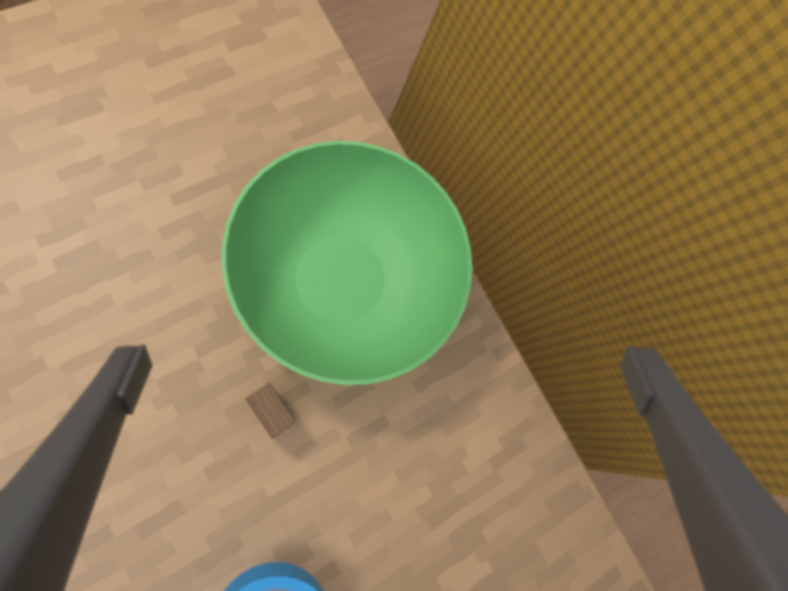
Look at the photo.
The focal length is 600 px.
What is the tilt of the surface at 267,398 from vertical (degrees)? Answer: Approx. 90 deg
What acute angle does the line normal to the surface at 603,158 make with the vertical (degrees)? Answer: Approx. 90 deg
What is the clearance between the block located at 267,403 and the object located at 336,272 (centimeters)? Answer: Approx. 2 cm
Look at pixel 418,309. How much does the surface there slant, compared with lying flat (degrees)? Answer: Approx. 46 deg
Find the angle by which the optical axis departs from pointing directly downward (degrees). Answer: Approx. 17 deg
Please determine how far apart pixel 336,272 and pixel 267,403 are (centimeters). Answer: Approx. 13 cm
